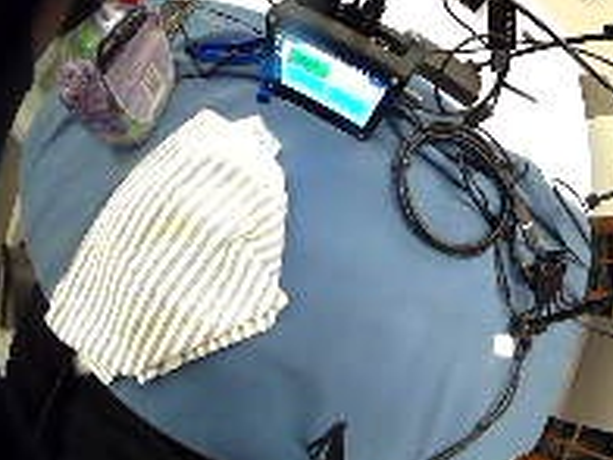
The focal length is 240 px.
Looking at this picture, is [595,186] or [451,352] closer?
[451,352]

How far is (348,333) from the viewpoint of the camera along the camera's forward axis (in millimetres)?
202

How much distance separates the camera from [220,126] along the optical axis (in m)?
0.21

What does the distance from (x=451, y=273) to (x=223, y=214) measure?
0.23m

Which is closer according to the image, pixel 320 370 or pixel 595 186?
pixel 320 370

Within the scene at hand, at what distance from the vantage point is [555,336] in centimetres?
20.4

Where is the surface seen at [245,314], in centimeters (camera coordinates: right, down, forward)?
(-5.3, 6.7, 19.2)

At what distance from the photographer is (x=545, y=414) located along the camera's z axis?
0.17 meters

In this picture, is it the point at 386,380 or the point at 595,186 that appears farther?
the point at 595,186

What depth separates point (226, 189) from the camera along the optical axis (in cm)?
19.8

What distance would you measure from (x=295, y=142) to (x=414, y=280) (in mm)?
184

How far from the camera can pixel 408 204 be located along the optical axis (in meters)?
0.22

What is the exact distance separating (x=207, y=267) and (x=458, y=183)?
0.27m

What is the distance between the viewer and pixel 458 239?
22.1cm

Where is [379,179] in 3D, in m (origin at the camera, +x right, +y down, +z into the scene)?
(0.073, -0.053, 0.235)

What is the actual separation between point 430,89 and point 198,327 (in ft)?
1.18

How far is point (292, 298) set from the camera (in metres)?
0.21

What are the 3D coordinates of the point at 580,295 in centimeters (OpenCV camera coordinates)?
(47.7, 11.5, 21.9)

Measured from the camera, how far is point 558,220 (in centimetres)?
23.3

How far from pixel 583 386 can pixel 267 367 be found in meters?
1.11

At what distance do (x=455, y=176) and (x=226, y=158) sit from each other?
239 millimetres
